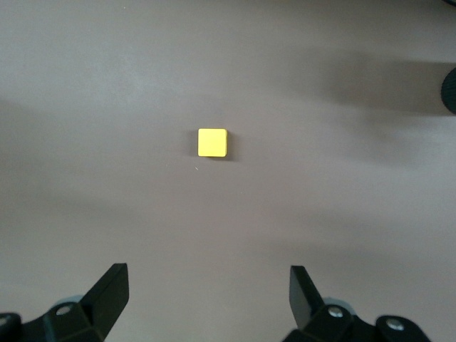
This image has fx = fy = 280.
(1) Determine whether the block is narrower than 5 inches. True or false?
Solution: true
